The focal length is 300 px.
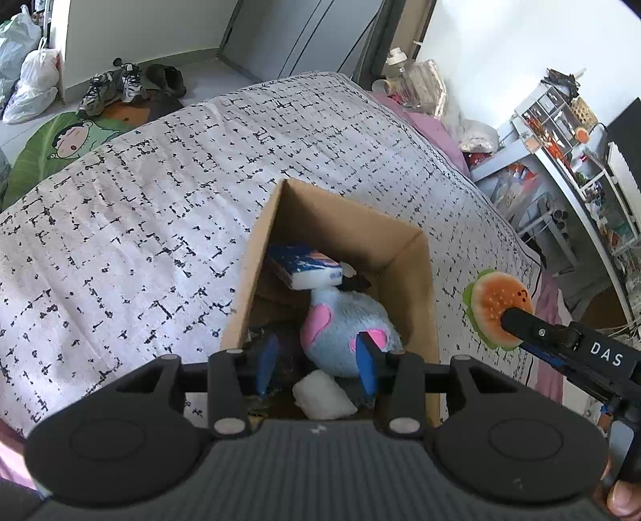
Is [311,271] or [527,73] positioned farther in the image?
[527,73]

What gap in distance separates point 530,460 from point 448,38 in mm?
1282

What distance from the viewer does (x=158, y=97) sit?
926 millimetres

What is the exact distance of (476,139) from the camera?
30.41 inches

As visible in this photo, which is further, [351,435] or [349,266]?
[349,266]

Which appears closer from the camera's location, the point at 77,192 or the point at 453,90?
the point at 77,192

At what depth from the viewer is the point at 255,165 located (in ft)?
1.24

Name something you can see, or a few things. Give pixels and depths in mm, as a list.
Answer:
- open cardboard box (400,244): 301 mm
- patterned bedspread (140,208): 273 mm
- blue-and-white pack (305,268): 253 mm
- blue-and-pink plush toy (349,321): 224 mm
- white soft bag (322,394): 213 mm

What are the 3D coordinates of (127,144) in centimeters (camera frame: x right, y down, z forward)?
(-23.0, -14.9, 28.7)

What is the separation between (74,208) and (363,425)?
0.33 m

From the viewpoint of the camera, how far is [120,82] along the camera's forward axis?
2.702ft

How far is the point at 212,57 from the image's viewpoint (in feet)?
4.18

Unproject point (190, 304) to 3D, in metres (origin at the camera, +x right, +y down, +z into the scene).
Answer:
(-0.118, 0.034, 0.259)

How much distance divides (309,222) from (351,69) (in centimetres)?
115.5

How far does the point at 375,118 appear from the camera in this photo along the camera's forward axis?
589 mm

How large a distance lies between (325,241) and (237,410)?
0.834 feet

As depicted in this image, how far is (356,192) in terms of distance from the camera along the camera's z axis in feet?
1.43

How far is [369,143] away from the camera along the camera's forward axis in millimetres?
533
